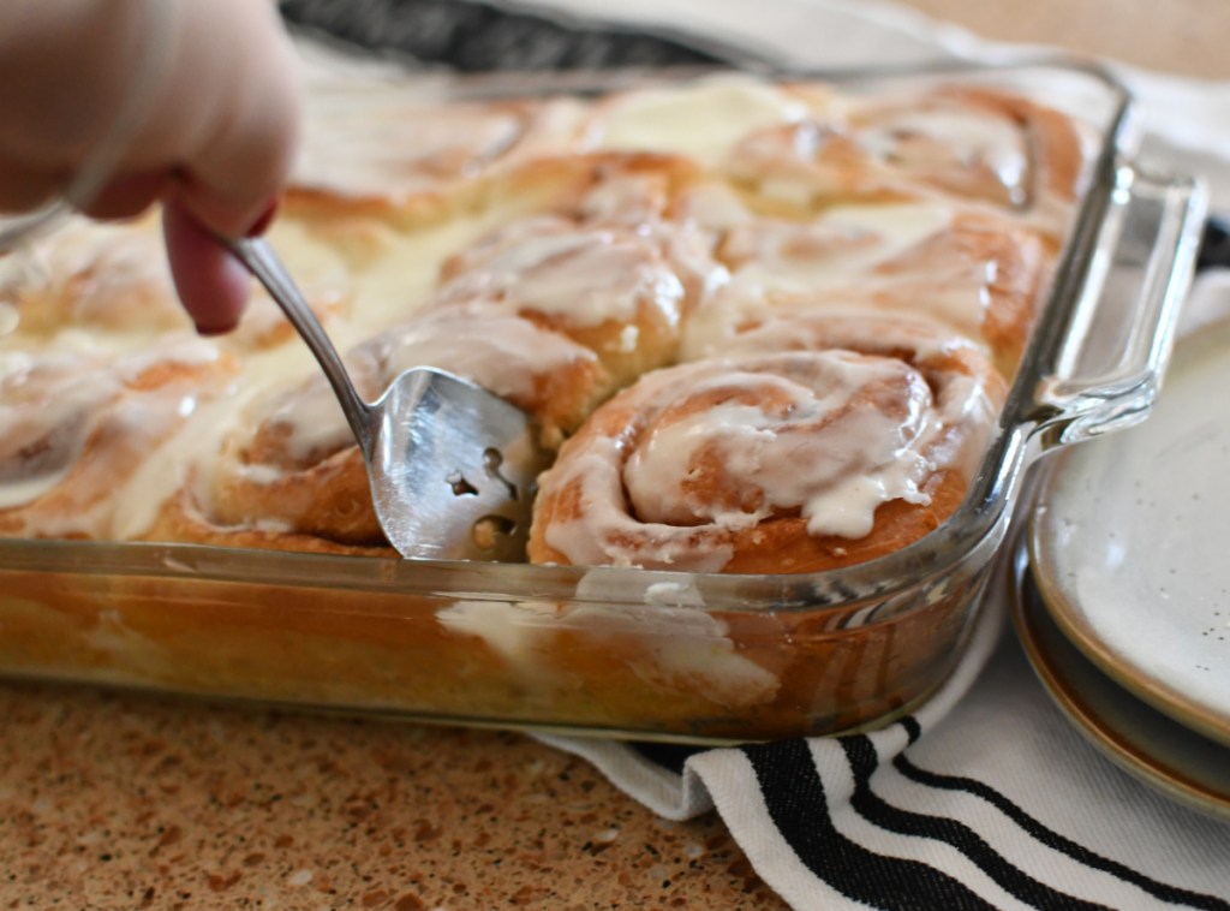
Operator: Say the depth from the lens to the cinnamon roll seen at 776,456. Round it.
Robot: 35 cm
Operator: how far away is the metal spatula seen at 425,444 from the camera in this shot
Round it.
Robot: 37 cm
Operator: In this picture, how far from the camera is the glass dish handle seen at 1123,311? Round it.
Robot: 42 cm
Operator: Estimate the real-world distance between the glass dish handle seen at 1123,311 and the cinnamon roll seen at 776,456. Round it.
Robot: 11 cm
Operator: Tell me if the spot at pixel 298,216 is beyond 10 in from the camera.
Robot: Yes
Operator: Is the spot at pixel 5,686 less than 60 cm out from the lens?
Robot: Yes
